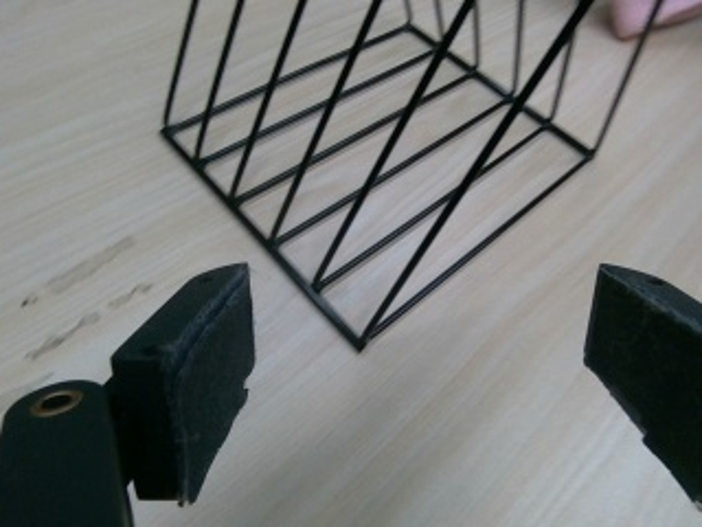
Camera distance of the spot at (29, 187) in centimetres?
approx. 24.0 centimetres
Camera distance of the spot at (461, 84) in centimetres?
approx. 31.0 centimetres
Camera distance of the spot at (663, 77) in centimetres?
approx. 33.4 centimetres
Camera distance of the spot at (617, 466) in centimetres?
approx. 18.7 centimetres
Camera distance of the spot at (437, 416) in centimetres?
approx. 19.4 centimetres
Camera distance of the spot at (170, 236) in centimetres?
approx. 23.0 centimetres
